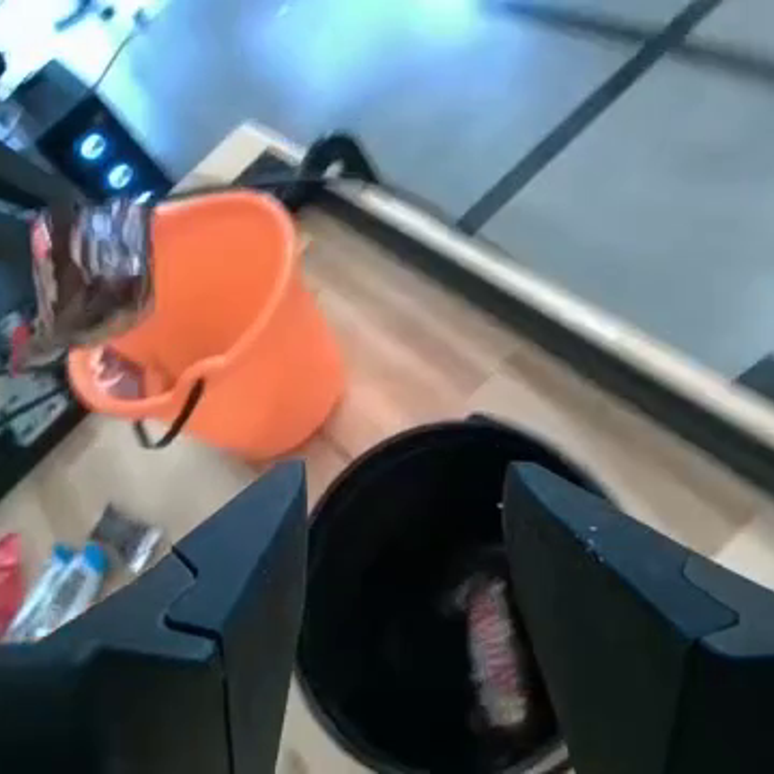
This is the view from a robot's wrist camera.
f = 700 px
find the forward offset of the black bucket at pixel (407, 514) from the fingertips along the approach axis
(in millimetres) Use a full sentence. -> Looking down the gripper's axis, the fingertips are behind the black bucket by 213mm.
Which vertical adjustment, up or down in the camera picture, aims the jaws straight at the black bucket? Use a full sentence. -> In my own camera frame, to point at the black bucket I have to go down.
